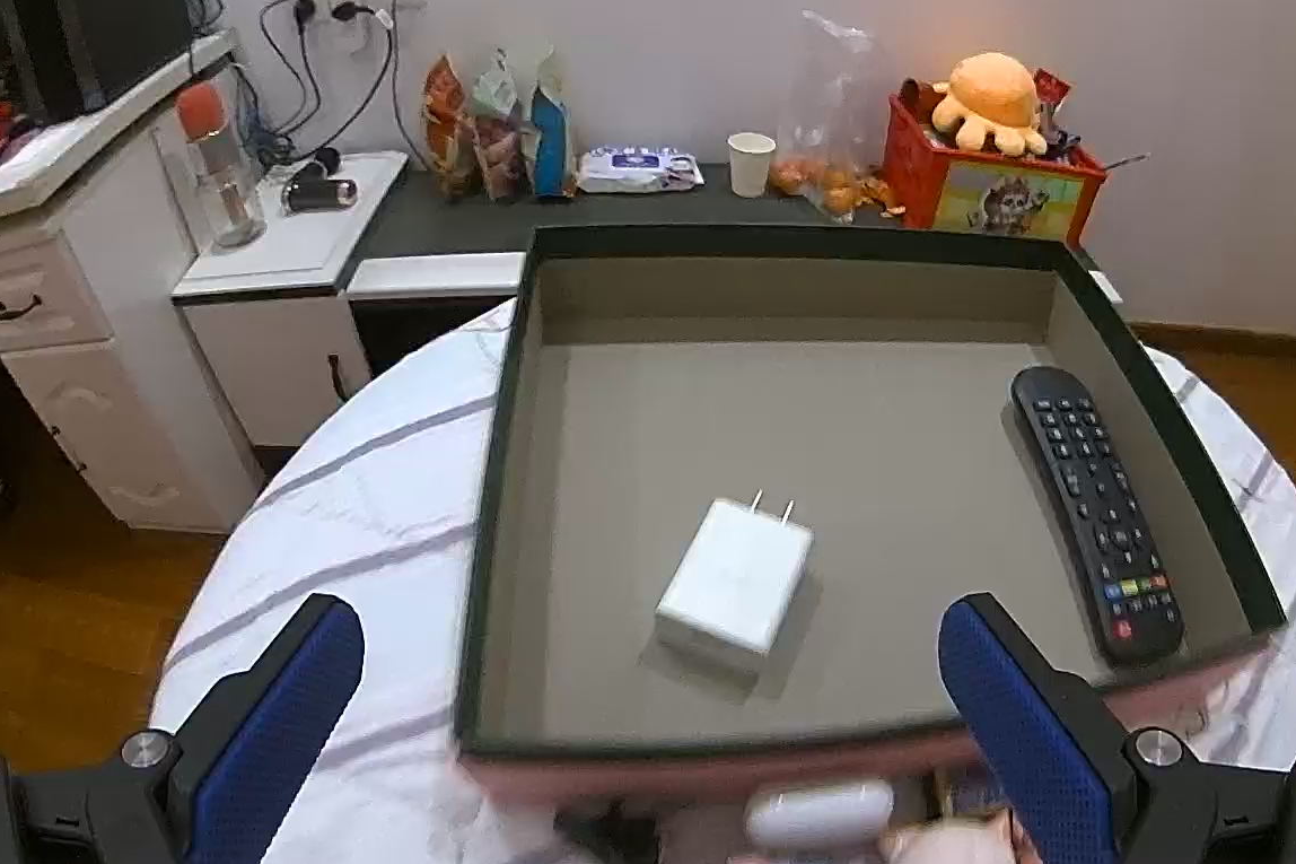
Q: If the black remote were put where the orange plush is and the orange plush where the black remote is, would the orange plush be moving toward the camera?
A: Yes.
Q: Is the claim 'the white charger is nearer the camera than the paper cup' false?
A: No.
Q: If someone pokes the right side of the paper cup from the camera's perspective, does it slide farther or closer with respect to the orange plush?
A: Farther.
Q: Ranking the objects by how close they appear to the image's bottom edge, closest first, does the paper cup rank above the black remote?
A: No.
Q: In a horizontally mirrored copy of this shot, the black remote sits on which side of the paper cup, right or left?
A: Left.
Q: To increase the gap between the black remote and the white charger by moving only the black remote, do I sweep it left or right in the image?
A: Right.
